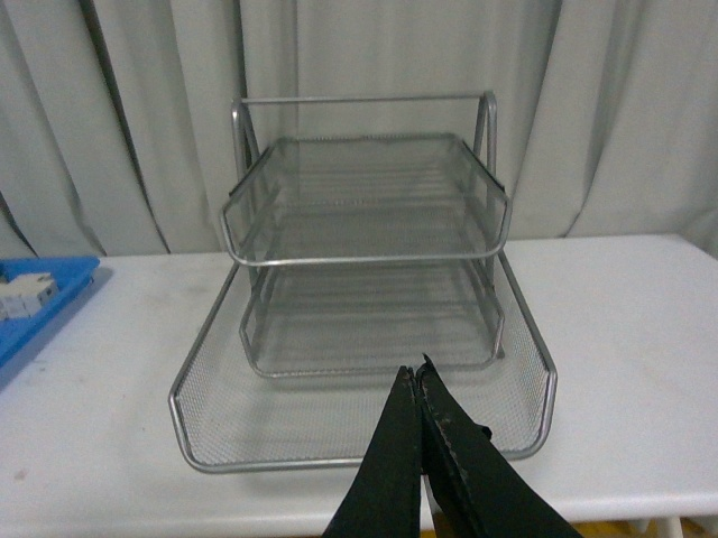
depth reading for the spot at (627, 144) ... 639 mm
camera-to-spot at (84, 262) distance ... 700 mm
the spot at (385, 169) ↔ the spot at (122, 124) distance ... 396 mm
